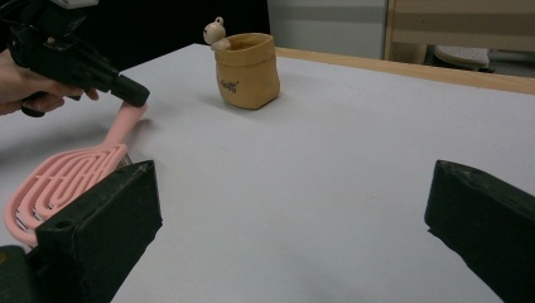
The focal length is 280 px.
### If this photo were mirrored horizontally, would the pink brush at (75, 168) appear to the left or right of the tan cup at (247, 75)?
Right.

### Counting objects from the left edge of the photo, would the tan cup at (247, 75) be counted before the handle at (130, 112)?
No.

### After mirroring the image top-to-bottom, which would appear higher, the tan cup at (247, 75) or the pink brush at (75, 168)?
The pink brush.

